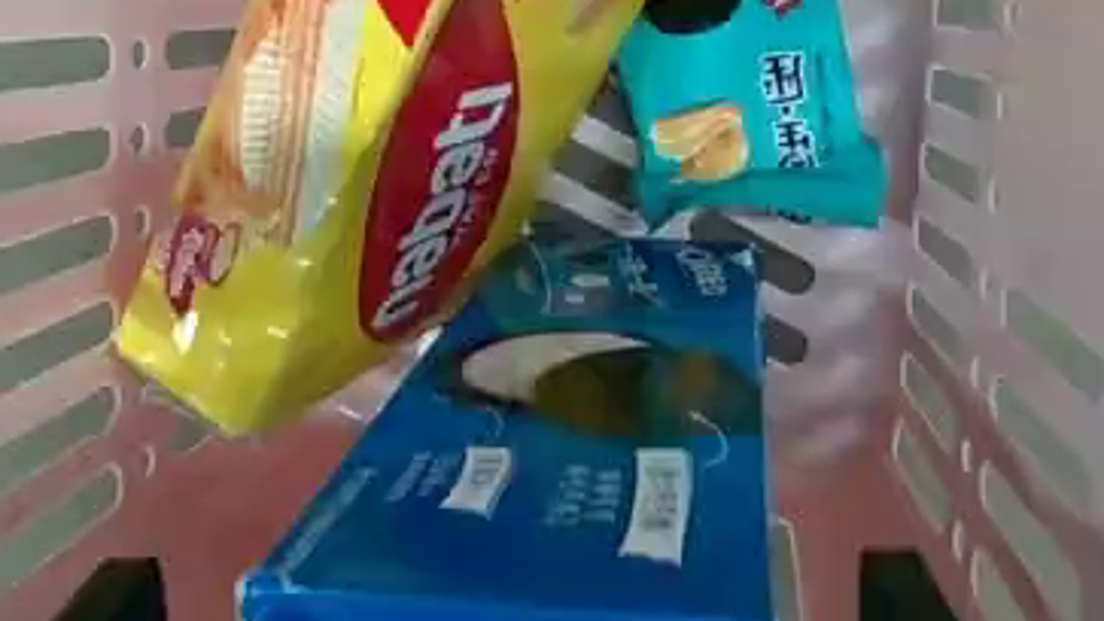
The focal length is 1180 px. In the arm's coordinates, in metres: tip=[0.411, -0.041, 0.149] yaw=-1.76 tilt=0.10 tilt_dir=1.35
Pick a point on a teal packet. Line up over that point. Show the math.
Teal packet: pixel (755, 38)
Spot straight below the gripper: (523, 561)
Offset right in the picture ≈ 0.033 m
Offset up in the picture ≈ 0.066 m
Picture right, in the arm's axes = (cos(yaw), sin(yaw)) = (cos(-1.76), sin(-1.76)) = (-0.188, -0.982)
Picture up, in the arm's axes = (-sin(yaw), cos(yaw)) = (0.982, -0.188)
Move = offset right × picture right + offset up × picture up = 0.033 × (-0.188, -0.982) + 0.066 × (0.982, -0.188) = (0.059, -0.045) m
New position = tip + move = (0.411, -0.041) + (0.059, -0.045) = (0.470, -0.086) m
Distance to move = √(0.059² + (-0.045)²) = 0.074 m
Lined up to begin with (within 0.02 m)? 0.074 ≥ 0.02, so no
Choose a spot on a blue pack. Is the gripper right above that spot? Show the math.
Blue pack: pixel (524, 585)
Spot straight below the gripper: (523, 561)
Offset right in the picture ≈ 0.004 m
Offset up in the picture ≈ 0.010 m (as if seen from straight overhead; perspective puts the point's pixel below the landing spot)
Picture right, in the arm's axes = (cos(yaw), sin(yaw)) = (cos(-1.76), sin(-1.76)) = (-0.188, -0.982)
Picture up, in the arm's axes = (-sin(yaw), cos(yaw)) = (0.982, -0.188)
Move = offset right × picture right + offset up × picture up = 0.004 × (-0.188, -0.982) + 0.010 × (0.982, -0.188) = (0.009, -0.006) m
New position = tip + move = (0.411, -0.041) + (0.009, -0.006) = (0.420, -0.047) m
Distance to move = √(0.009² + (-0.006)²) = 0.011 m
Lined up (within 0.02 m)? 0.011 < 0.02, so yes
